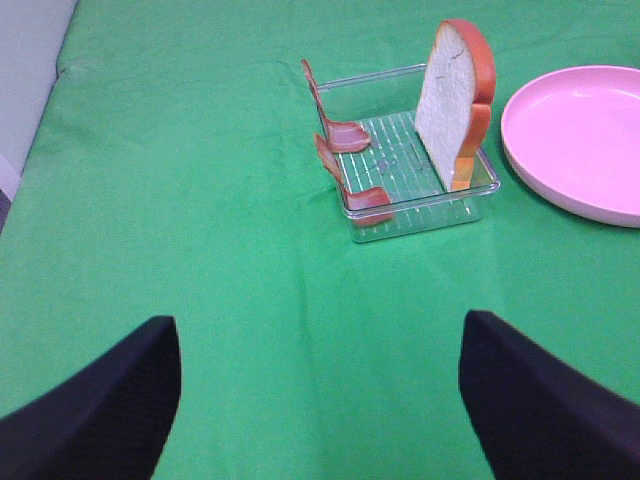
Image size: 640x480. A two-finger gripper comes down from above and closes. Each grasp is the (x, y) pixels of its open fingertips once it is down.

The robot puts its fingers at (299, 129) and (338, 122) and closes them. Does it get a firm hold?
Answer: No

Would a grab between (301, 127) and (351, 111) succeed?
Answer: No

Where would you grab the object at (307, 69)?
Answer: [[298, 100], [327, 93]]

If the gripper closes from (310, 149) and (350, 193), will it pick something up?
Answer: No

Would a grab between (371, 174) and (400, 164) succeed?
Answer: No

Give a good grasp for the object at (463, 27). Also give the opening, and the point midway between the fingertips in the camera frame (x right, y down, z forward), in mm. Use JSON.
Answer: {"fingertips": [[291, 179], [366, 162]], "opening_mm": 66, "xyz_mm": [10, -40, 421]}

